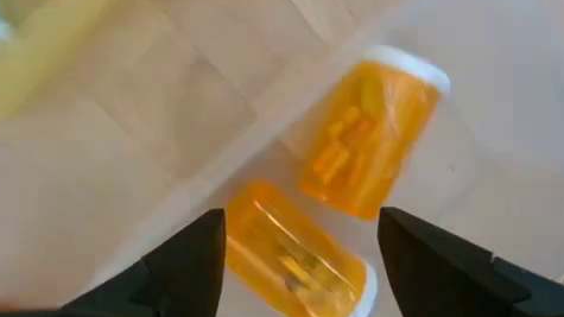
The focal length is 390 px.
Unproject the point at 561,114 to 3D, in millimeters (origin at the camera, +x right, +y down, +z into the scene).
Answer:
(161, -25, 228)

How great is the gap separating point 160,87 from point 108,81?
21 mm

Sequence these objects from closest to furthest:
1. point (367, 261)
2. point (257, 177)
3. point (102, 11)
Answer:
1. point (102, 11)
2. point (257, 177)
3. point (367, 261)

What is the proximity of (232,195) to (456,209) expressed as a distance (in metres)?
0.127

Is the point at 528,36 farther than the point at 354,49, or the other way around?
the point at 528,36

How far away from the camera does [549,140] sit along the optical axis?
22.9 cm

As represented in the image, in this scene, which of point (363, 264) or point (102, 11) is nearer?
point (102, 11)

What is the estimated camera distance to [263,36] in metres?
0.173

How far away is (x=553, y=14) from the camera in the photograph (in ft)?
0.707

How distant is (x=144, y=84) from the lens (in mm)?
162

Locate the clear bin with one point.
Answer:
(527, 128)

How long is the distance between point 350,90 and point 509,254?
0.494ft

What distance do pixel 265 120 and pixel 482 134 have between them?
0.123m

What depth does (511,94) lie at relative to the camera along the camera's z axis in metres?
0.216

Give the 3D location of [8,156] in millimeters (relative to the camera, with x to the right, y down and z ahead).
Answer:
(-112, -1, 152)

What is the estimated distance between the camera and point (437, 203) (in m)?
0.214

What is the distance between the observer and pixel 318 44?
0.594 ft

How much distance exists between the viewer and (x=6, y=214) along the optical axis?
155 millimetres
